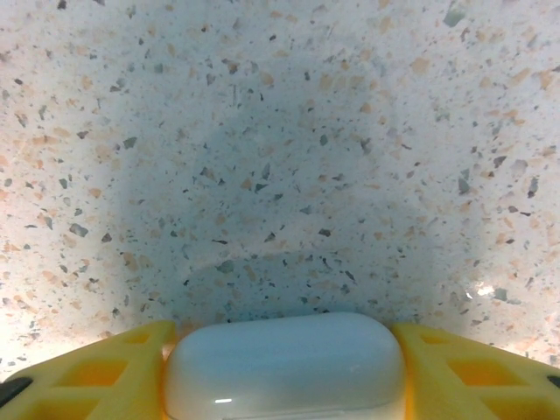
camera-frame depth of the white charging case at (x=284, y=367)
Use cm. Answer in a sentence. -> From the lens, the white charging case at (x=284, y=367) is about 7.3 cm away.
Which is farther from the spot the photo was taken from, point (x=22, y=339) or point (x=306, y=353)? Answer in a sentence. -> Of point (x=22, y=339) and point (x=306, y=353), the more distant from the viewpoint is point (x=22, y=339).
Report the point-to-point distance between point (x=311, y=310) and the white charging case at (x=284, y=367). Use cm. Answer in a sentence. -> The distance of point (x=311, y=310) from the white charging case at (x=284, y=367) is about 2.2 cm.
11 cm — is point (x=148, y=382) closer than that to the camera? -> Yes
